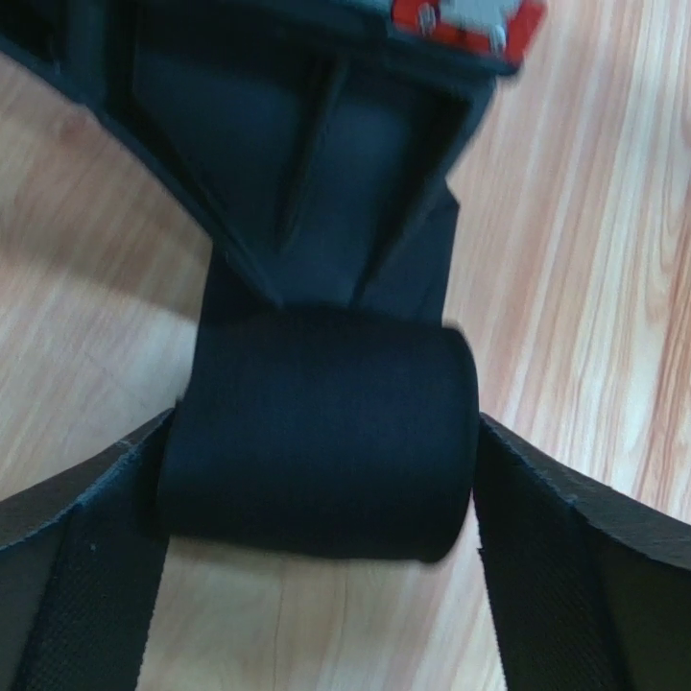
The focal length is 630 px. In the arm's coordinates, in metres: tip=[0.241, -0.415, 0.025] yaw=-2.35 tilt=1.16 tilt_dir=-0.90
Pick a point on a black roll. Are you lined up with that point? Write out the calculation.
Black roll: at (321, 447)
Where the gripper would land if lowered straight down: (324, 430)
Gap right in the picture ~ -0.009 m
Gap up in the picture ~ -0.007 m
Picture right, in the arm's axes = (cos(yaw), sin(yaw)) = (cos(-2.35), sin(-2.35)) = (-0.703, -0.711)
Picture up, in the arm's axes = (-sin(yaw), cos(yaw)) = (0.711, -0.703)
Move = gap right * picture right + gap up * picture up = -0.009 * (-0.703, -0.711) + (-0.007) * (0.711, -0.703) = (0.001, 0.011) m
Goal = tip + move = (0.241, -0.415) + (0.001, 0.011) = (0.242, -0.404) m
Length of the move = sqrt(0.001**2 + 0.011**2) = 0.011 m
Lined up (within 0.02 m)? 0.011 < 0.02, so yes
